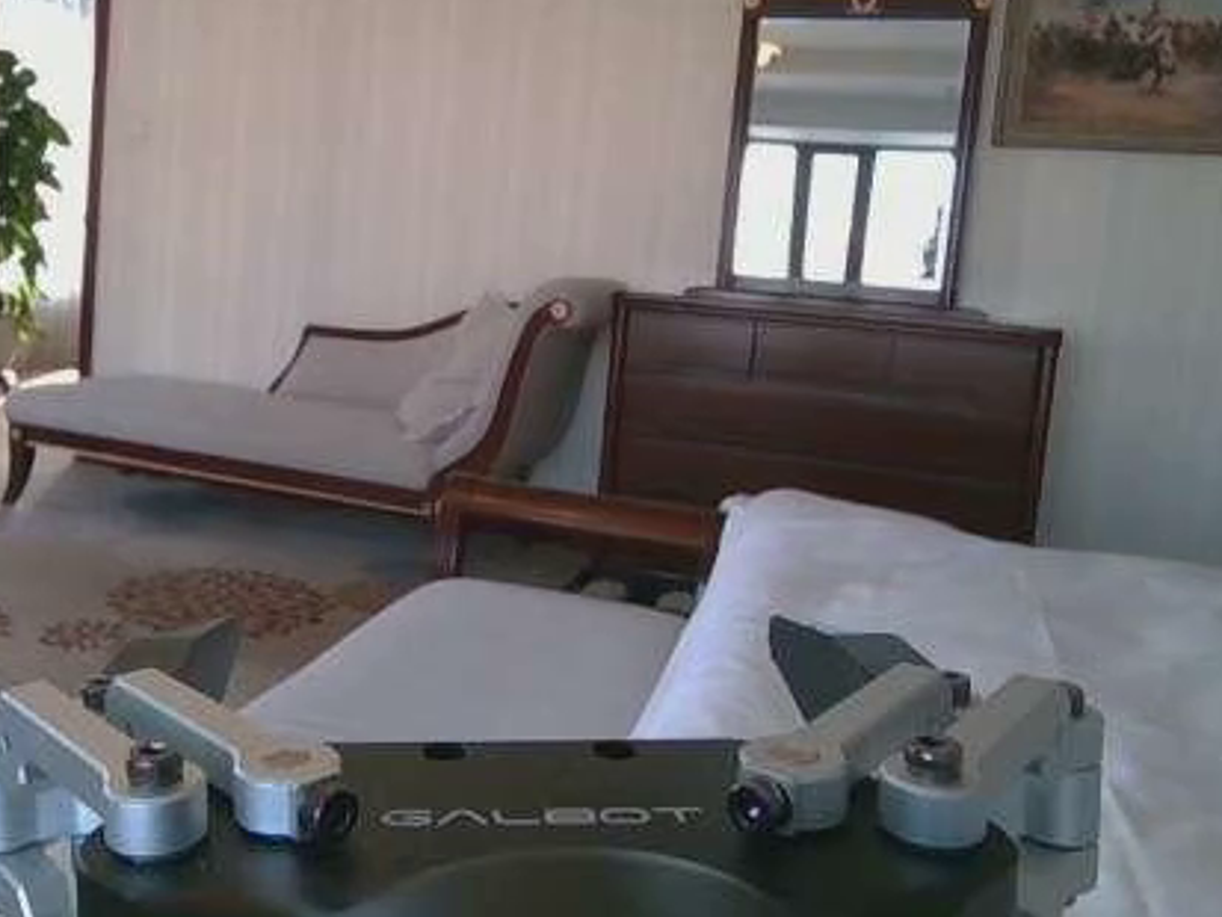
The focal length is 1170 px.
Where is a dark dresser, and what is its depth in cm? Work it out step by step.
Location: (900, 409)
Edges: (610, 382), (1045, 432)
Size in pixels = √((1045 − 610)² + (432 − 382)²) = 438 px
Real size ≈ 113.2 cm
Distance from the camera = focal length × real size ÷ size in pixels = 1170 × 113.2 ÷ 438 = 302.4 cm
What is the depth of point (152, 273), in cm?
437.5
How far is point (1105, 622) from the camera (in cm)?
122.0
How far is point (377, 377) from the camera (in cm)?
393.0
